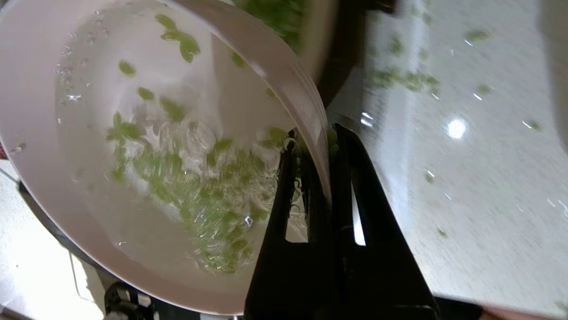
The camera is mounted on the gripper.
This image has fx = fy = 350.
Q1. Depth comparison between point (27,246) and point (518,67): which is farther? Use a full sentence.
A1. Of point (27,246) and point (518,67), the more remote from the camera is point (27,246).

